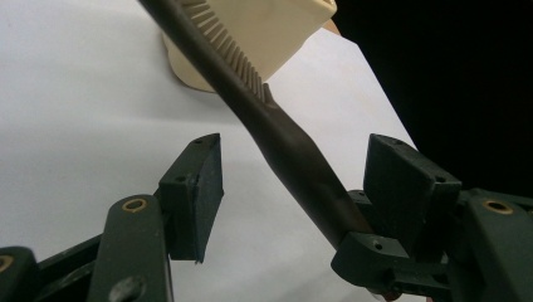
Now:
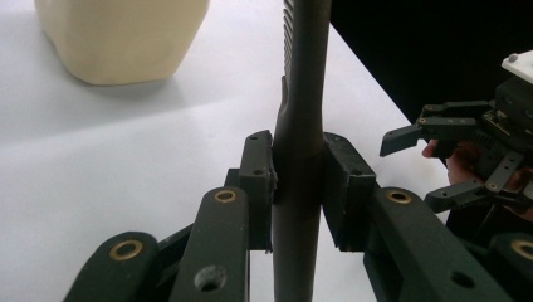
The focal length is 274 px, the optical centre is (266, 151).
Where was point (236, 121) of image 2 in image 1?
hidden
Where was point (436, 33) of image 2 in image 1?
[477, 119]
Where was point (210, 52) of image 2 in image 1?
[279, 84]
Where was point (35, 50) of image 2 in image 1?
[149, 48]
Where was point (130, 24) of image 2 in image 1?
[242, 42]
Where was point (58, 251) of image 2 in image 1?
hidden
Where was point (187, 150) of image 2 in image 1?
[248, 163]
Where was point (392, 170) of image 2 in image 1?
hidden
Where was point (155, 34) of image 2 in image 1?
[255, 55]
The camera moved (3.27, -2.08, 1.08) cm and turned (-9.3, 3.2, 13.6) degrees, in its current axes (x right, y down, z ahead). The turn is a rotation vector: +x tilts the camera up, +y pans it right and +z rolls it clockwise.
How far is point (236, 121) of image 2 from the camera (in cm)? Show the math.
In image 1: hidden, so can't triangulate
Estimated depth ≈ 26.0 cm
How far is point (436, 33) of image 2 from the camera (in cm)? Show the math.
In image 1: (477, 119)
Lens distortion: small
Without the rotation = (477, 119) rotated by (9.3, -3.2, -13.6) degrees = (444, 27)
Disparity in x = 444 − 436 = 8 px, too small to triangulate
Estimated depth ≈ 87.5 cm
